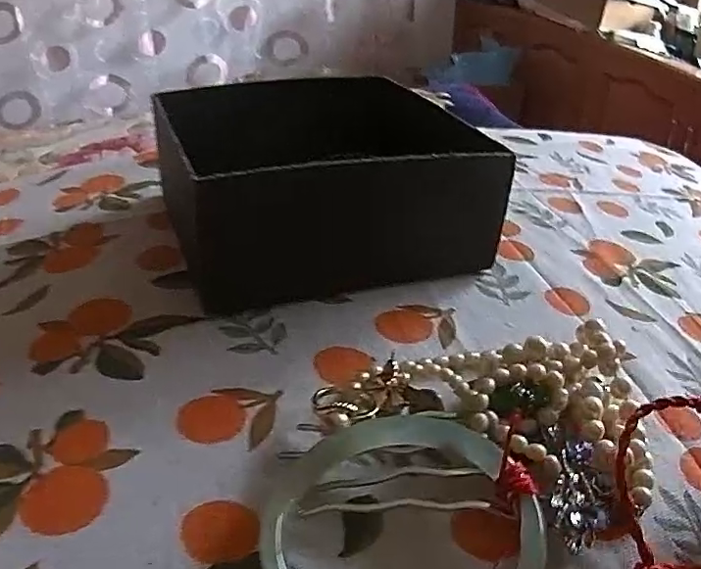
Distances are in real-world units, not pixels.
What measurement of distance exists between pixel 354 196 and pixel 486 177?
5.6 cm

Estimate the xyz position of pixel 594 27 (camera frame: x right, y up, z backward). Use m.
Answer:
(0.715, 0.812, -1.602)

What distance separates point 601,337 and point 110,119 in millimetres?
1342

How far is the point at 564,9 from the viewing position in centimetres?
171.2

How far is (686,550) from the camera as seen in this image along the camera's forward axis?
5.85 inches

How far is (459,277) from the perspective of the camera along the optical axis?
261 millimetres

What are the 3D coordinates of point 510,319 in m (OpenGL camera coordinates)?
(0.064, -0.013, -0.238)

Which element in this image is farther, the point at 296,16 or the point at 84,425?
the point at 296,16

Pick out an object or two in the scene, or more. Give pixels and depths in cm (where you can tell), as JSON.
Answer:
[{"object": "black open box", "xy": [328, 188], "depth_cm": 21.2}, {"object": "orange-print cloth", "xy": [34, 477], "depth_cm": 15.6}, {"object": "pale green jade bangle", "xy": [402, 536]}]

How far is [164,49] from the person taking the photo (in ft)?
6.229

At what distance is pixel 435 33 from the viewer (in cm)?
218.8

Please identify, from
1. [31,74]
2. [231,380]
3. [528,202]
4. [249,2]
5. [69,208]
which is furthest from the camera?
[249,2]

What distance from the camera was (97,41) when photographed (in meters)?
1.787

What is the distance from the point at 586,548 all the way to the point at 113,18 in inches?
81.72

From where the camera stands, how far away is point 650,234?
1.070 ft

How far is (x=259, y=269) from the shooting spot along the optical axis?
22.0 centimetres

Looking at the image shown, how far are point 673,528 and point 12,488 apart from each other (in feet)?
0.666

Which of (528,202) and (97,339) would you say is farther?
(528,202)
